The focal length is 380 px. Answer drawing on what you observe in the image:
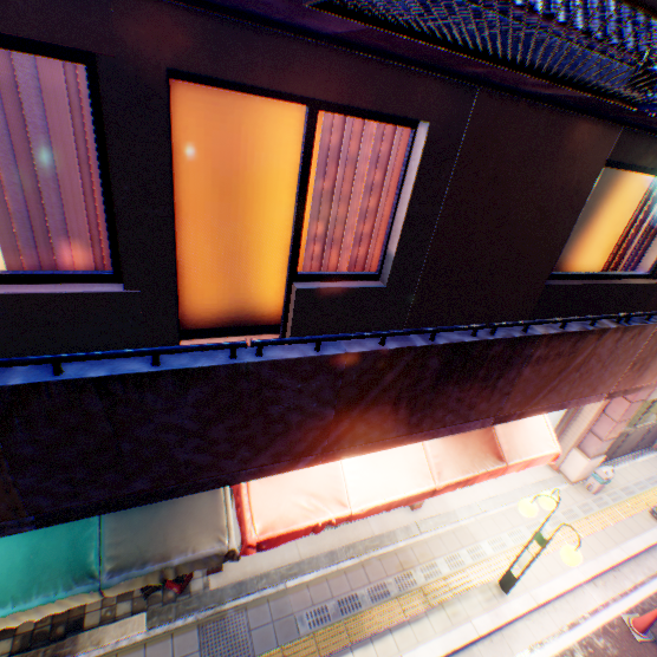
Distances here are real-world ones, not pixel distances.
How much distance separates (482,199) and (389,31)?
271 centimetres

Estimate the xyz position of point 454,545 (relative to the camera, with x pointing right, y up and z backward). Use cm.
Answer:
(247, -422, -730)

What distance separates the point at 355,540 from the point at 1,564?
5298mm

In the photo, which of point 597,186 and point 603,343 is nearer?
point 603,343

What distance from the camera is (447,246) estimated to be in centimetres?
421

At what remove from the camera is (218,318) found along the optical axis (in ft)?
13.7

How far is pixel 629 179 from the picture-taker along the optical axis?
5.62 m

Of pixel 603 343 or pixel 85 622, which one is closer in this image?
pixel 603 343

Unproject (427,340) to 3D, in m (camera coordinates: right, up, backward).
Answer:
(0.80, -0.10, -3.00)

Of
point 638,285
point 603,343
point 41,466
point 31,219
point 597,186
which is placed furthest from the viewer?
point 638,285

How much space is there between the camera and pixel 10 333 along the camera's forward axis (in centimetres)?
309

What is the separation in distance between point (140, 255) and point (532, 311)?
5.11 meters

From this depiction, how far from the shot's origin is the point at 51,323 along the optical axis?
316cm

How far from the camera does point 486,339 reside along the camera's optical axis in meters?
3.19

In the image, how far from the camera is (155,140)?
2.73 m

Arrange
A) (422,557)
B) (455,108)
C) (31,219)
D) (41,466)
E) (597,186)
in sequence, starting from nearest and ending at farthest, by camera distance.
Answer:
1. (41,466)
2. (31,219)
3. (455,108)
4. (597,186)
5. (422,557)

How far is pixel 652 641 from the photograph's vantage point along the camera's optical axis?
6544 millimetres

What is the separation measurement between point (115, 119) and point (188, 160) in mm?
716

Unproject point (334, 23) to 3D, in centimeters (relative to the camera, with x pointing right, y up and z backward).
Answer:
(4, 178, -219)

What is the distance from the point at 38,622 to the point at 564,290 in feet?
29.1

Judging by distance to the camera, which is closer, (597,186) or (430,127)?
(430,127)

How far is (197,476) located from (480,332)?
256 cm

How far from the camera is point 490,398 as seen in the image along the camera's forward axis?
3750 millimetres
